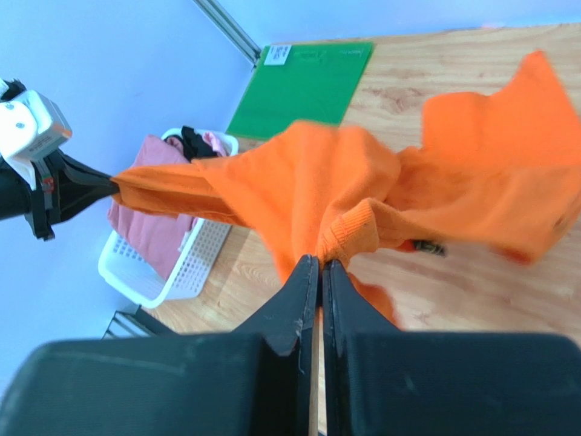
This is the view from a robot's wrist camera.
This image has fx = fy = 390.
Query: how far away is the spot at (200,44) from the camera in this shot
Result: From the viewpoint of this photo, the spot at (200,44) is 94.2 cm away.
Query: Give me the range from the camera to the spot at (452,301).
Result: The distance from the camera to the spot at (452,301) comes out to 51.2 cm.
Query: How much distance separates the camera from the spot at (135,88)?
Result: The depth of the spot at (135,88) is 86.1 cm.
Query: If you stretched a string from the spot at (508,35) straight to the spot at (200,44), how long would it be?
Result: The distance separating the spot at (508,35) and the spot at (200,44) is roughly 67.1 cm.
Query: What distance is there between the spot at (221,82) and the spot at (367,411)?
Result: The real-world distance between the spot at (221,82) and the spot at (367,411) is approximately 105.2 cm.
Query: depth from camera for the spot at (367,411)
Result: The camera is separated from the spot at (367,411) by 3.0 cm.
Query: Depth estimate for the spot at (508,35), please.
Result: The distance from the camera to the spot at (508,35) is 61.0 cm.
